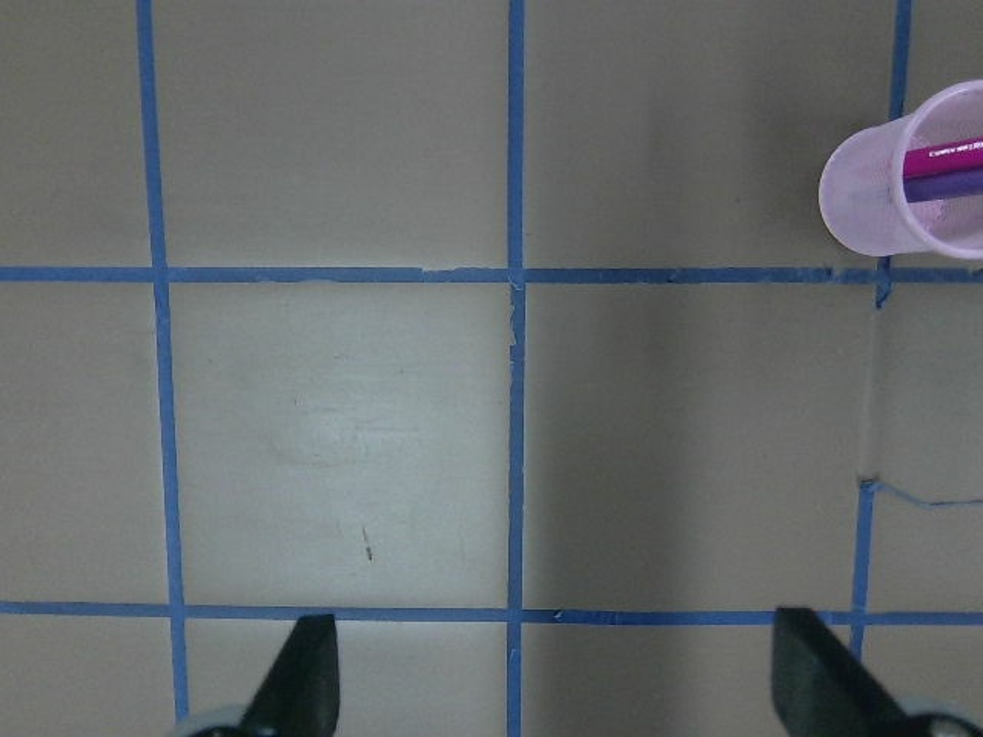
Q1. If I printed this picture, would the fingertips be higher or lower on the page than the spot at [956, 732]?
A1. The fingertips are higher in the picture.

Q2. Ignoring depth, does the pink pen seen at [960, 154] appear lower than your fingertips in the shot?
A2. No.

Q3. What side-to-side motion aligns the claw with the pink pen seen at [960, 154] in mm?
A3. My estimate is 240 millimeters right.

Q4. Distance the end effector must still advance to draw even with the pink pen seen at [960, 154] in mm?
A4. Close to 249 millimeters.

